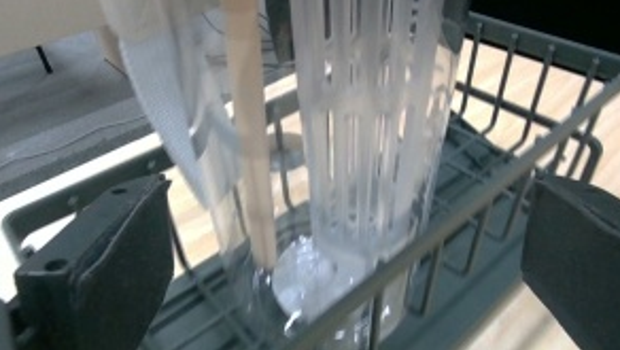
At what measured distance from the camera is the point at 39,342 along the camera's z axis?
6.4 cm

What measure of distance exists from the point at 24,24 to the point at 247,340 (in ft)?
4.682

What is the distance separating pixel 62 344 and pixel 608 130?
1.268ft

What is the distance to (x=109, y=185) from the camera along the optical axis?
0.156m

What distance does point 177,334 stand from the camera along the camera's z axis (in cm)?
18.9

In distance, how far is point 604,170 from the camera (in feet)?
1.012

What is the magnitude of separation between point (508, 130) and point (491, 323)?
0.596 feet

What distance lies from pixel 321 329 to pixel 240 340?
0.085 meters

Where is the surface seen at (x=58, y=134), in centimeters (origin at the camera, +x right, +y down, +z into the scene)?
(-85.6, -13.8, 156.3)

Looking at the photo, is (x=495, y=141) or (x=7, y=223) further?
(x=495, y=141)

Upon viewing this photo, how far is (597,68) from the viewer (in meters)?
0.201

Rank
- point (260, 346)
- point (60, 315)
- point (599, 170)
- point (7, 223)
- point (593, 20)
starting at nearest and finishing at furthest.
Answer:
point (60, 315) < point (7, 223) < point (260, 346) < point (599, 170) < point (593, 20)

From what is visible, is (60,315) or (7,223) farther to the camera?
(7,223)

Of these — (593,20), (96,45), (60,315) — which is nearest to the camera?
(60,315)

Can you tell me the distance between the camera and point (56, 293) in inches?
2.49

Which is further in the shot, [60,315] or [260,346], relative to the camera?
[260,346]

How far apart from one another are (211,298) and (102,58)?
6.741 ft

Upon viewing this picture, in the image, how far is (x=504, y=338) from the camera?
21.9 cm

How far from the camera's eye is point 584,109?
0.171 metres

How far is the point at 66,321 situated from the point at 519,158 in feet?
0.450

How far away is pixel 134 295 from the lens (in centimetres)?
8.2

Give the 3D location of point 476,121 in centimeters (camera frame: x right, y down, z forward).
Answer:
(13.3, -4.3, 36.6)

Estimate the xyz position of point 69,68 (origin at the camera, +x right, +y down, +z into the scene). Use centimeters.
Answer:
(-101.6, -44.8, 193.0)
